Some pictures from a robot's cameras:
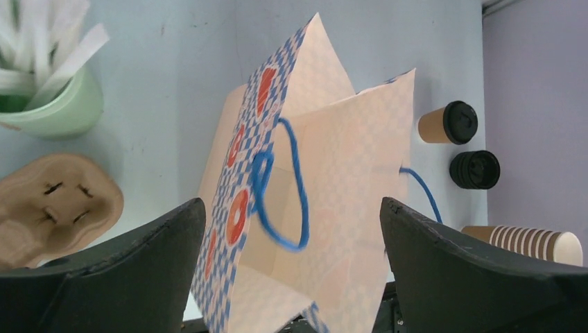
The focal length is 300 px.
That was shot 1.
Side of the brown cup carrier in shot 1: left.
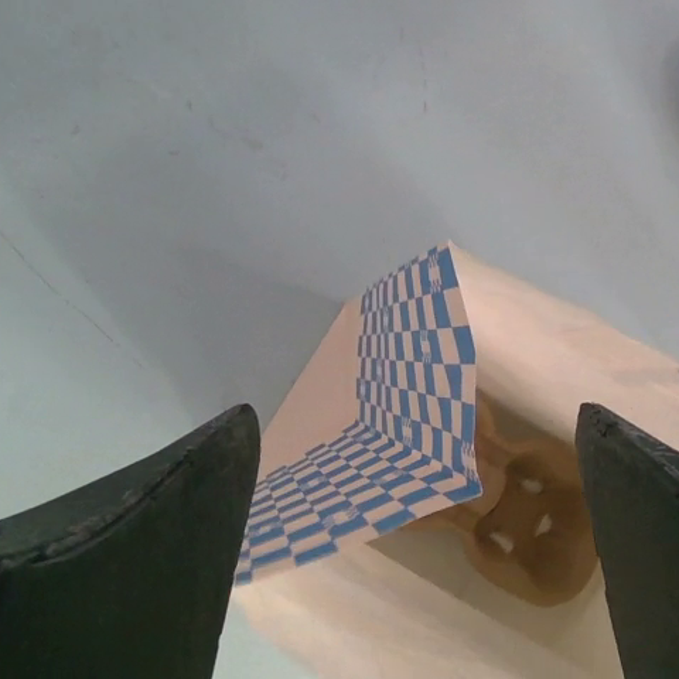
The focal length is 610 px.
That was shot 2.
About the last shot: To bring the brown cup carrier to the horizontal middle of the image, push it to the left.
